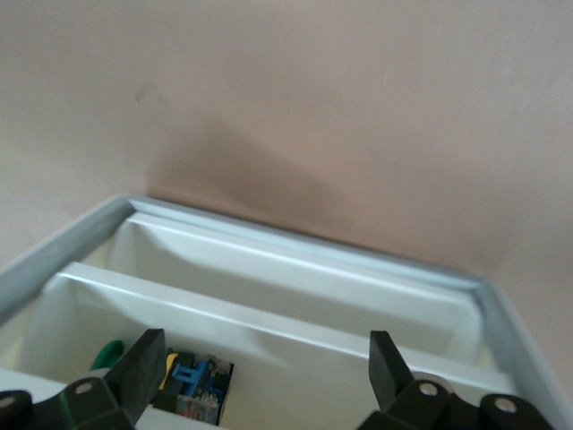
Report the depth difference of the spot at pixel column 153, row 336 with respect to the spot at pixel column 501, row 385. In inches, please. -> -1.3in.
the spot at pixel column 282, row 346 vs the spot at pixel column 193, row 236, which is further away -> The spot at pixel column 193, row 236.
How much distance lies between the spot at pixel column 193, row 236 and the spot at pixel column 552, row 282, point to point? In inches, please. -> 10.1in.
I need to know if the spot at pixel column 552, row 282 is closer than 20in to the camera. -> Yes.
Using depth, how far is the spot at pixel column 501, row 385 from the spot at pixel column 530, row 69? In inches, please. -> 6.6in.
